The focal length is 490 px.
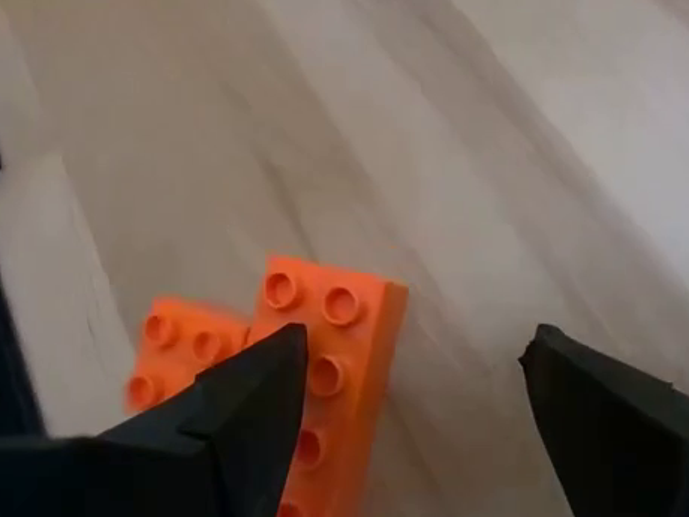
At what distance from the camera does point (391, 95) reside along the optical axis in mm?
134

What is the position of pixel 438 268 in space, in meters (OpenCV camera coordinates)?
(0.024, 0.003, 0.122)

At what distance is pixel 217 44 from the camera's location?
6.33 inches

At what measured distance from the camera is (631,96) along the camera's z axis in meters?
0.109

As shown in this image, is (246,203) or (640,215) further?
(246,203)

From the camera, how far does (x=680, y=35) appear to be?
0.107 metres

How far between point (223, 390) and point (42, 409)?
5.17 inches

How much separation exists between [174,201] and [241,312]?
0.146 ft

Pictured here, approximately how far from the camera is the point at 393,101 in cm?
13.3

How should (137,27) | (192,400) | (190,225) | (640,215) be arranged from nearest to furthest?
1. (192,400)
2. (640,215)
3. (190,225)
4. (137,27)

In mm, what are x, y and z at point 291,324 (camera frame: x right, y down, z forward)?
(-11, 14, 104)

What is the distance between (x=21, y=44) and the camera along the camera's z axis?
0.201m

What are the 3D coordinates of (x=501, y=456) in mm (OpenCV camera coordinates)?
(36, 46, 110)

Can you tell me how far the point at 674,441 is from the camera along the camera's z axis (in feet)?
0.192

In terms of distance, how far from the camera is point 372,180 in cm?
13.2

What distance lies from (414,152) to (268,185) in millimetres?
44

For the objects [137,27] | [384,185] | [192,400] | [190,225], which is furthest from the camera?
[137,27]

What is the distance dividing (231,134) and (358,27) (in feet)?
0.164

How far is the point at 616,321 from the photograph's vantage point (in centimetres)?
10.4

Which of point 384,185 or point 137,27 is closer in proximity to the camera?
point 384,185

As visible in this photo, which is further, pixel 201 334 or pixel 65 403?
pixel 65 403

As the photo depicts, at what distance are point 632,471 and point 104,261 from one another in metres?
0.160

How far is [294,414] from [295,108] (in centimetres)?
9.2
